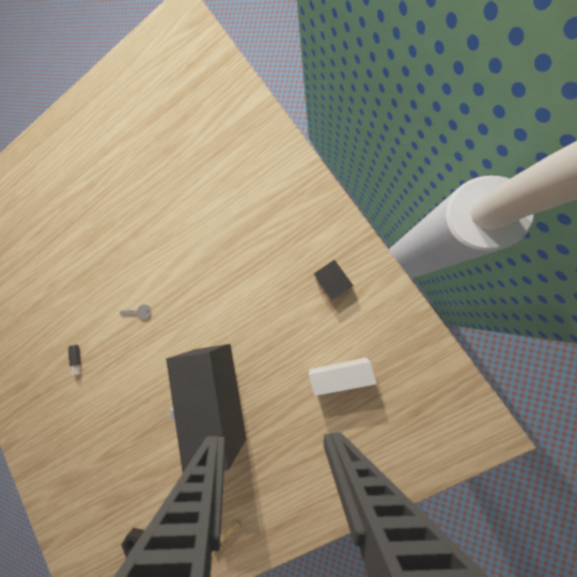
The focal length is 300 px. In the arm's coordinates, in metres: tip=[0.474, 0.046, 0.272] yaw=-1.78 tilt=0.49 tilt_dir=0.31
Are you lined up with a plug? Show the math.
Plug: at (229, 534)
Where the gripper would land: (310, 342)
Error right in the picture ≈ -0.121 m
Error up in the picture ≈ -0.263 m
Picture right, in the arm's axes = (cos(yaw), sin(yaw)) = (cos(-1.78), sin(-1.78)) = (-0.208, -0.978)
Picture up, in the arm's axes = (-sin(yaw), cos(yaw)) = (0.978, -0.208)
Move = error right × picture right + error up × picture up = -0.121 × (-0.208, -0.978) + (-0.263) × (0.978, -0.208) = (-0.232, 0.173) m
Target = tip + move = (0.474, 0.046) + (-0.232, 0.173) = (0.242, 0.219) m
Length of the move = √((-0.232)² + 0.173²) = 0.289 m
Lined up (within 0.02 m)? 0.289 ≥ 0.02, so no
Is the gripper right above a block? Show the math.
Block: at (342, 376)
Where the gripper would land: (310, 342)
Error right in the picture ≈ 0.039 m
Error up in the picture ≈ -0.039 m
Picture right, in the arm's axes = (cos(yaw), sin(yaw)) = (cos(-1.78), sin(-1.78)) = (-0.208, -0.978)
Picture up, in the arm's axes = (-sin(yaw), cos(yaw)) = (0.978, -0.208)
Move = error right × picture right + error up × picture up = 0.039 × (-0.208, -0.978) + (-0.039) × (0.978, -0.208) = (-0.046, -0.030) m
Target = tip + move = (0.474, 0.046) + (-0.046, -0.030) = (0.428, 0.016) m
Length of the move = √((-0.046)² + (-0.030)²) = 0.055 m
Lined up (within 0.02 m)? 0.055 ≥ 0.02, so no
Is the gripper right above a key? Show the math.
Key: at (141, 312)
Where the gripper would land: (310, 342)
Error right in the picture ≈ -0.261 m
Error up in the picture ≈ 0.048 m
Picture right, in the arm's axes = (cos(yaw), sin(yaw)) = (cos(-1.78), sin(-1.78)) = (-0.208, -0.978)
Picture up, in the arm's axes = (-sin(yaw), cos(yaw)) = (0.978, -0.208)
Move = error right × picture right + error up × picture up = -0.261 × (-0.208, -0.978) + 0.048 × (0.978, -0.208) = (0.101, 0.245) m
Target = tip + move = (0.474, 0.046) + (0.101, 0.245) = (0.575, 0.291) m
Length of the move = √(0.101² + 0.245²) = 0.265 m
Lined up (within 0.02 m)? 0.265 ≥ 0.02, so no
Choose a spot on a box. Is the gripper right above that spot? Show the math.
Box: at (205, 401)
Where the gripper would land: (310, 342)
Error right in the picture ≈ -0.120 m
Error up in the picture ≈ -0.059 m
Picture right, in the arm's axes = (cos(yaw), sin(yaw)) = (cos(-1.78), sin(-1.78)) = (-0.208, -0.978)
Picture up, in the arm's axes = (-sin(yaw), cos(yaw)) = (0.978, -0.208)
Move = error right × picture right + error up × picture up = -0.120 × (-0.208, -0.978) + (-0.059) × (0.978, -0.208) = (-0.033, 0.130) m
Target = tip + move = (0.474, 0.046) + (-0.033, 0.130) = (0.441, 0.176) m
Length of the move = √((-0.033)² + 0.130²) = 0.134 m
Lined up (within 0.02 m)? 0.134 ≥ 0.02, so no
